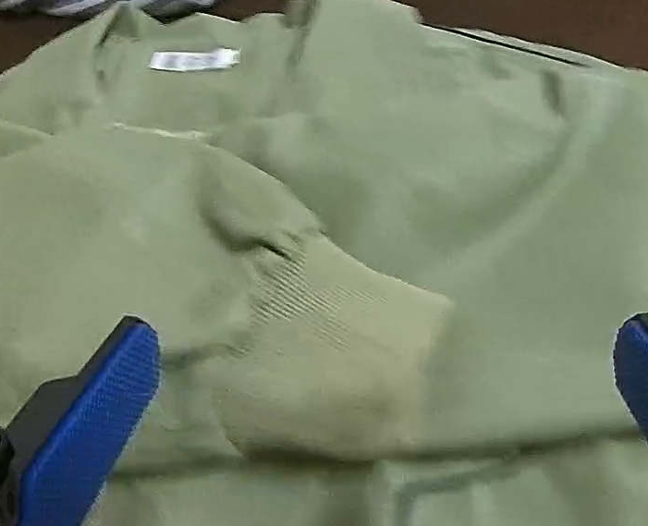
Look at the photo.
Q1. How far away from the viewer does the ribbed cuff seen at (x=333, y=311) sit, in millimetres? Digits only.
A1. 205

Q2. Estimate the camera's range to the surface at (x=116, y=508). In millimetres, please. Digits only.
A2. 206

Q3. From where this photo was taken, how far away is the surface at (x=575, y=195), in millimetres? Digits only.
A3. 234

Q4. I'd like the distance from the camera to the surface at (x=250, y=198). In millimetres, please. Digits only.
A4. 231

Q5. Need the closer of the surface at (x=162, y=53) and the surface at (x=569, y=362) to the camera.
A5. surface at (x=569, y=362)

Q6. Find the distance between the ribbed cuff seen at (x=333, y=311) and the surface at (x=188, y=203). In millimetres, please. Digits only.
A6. 80

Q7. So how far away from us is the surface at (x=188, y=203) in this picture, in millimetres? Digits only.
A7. 236

